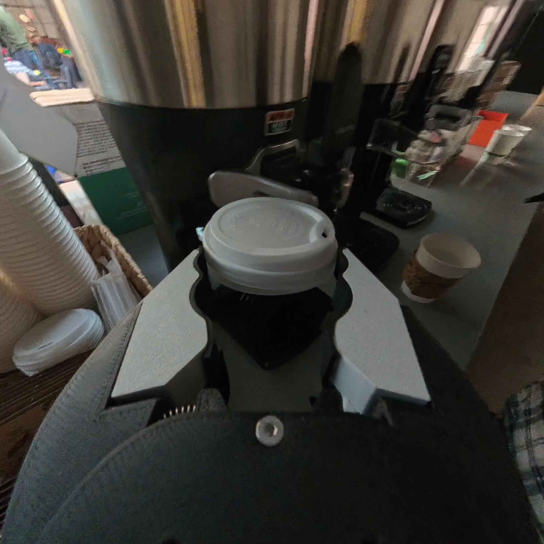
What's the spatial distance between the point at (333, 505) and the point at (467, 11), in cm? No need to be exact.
I'd say 69 cm.
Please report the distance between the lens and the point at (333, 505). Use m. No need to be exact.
Roughly 0.04 m.
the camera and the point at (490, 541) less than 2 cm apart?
no
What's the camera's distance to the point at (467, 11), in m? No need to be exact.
Roughly 0.40 m from the viewpoint.
